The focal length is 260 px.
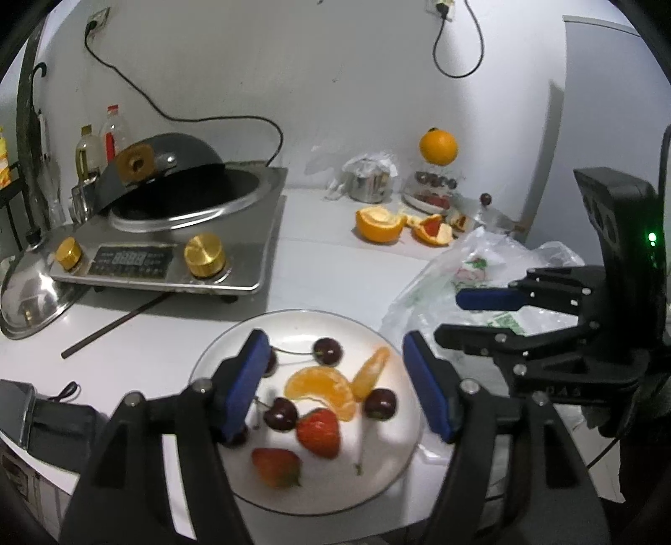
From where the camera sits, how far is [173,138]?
35.1 centimetres

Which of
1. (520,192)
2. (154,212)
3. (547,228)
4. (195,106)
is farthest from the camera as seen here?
(520,192)

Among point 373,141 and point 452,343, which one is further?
point 373,141

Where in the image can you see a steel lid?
[29, 294]

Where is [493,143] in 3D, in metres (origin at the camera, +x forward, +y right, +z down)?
(0.664, 0.538, -0.430)

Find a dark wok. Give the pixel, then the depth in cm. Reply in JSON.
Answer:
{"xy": [188, 194], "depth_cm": 32.2}

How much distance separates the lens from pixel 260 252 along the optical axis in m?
0.251

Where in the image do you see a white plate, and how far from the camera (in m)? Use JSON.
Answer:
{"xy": [294, 315], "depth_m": 0.246}

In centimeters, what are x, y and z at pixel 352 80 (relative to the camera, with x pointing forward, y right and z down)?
(51.8, 4.7, -47.9)

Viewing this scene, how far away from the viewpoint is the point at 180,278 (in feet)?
0.721

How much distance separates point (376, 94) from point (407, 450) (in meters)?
0.713

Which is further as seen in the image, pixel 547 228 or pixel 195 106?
pixel 547 228

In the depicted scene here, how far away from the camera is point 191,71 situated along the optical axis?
0.416m

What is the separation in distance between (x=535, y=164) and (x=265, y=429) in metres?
1.167

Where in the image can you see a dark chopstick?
(113, 325)

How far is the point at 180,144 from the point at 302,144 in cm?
32.6

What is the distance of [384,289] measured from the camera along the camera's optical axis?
346 millimetres

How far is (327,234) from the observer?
46.0cm

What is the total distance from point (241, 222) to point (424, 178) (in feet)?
1.550

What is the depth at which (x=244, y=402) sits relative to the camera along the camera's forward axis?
0.276 ft

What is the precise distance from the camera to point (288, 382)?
0.194m
